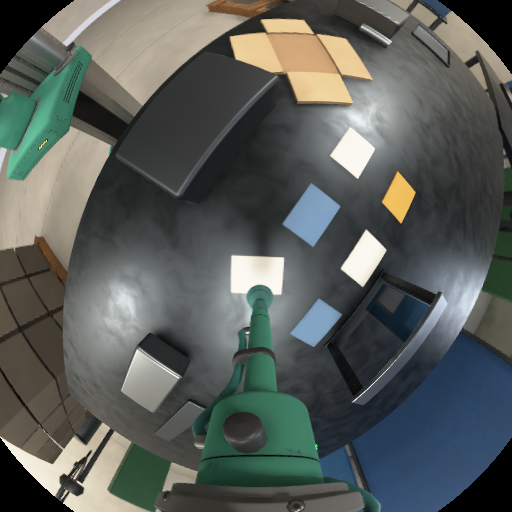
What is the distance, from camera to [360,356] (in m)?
0.317

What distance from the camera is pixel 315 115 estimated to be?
0.249 meters

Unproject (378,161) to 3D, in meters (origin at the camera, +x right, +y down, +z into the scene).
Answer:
(0.218, -0.168, 0.258)

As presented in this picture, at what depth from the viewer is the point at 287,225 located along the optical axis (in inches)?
10.88

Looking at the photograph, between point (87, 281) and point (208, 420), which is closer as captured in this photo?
point (208, 420)

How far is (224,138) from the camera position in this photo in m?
0.192

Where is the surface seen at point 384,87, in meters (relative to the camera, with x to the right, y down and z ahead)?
(0.284, -0.372, 0.226)

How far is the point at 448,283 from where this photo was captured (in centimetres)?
29.2

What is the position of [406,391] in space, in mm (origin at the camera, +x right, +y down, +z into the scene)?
(471, 424, 347)

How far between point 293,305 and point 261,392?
0.812 feet

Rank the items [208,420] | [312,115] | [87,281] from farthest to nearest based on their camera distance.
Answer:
[87,281], [312,115], [208,420]

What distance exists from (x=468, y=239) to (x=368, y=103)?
436 mm

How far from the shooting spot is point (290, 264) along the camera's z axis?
0.946ft

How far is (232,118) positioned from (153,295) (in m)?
0.305

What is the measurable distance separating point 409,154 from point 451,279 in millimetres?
323

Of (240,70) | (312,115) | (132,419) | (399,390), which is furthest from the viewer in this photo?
(132,419)

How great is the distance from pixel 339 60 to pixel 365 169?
0.264m

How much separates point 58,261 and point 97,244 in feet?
6.206

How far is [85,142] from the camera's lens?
1005 millimetres

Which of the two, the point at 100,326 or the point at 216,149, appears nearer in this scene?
the point at 216,149

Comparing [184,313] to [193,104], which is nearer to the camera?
[193,104]

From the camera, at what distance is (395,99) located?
0.756 ft

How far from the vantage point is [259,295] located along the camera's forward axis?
209mm
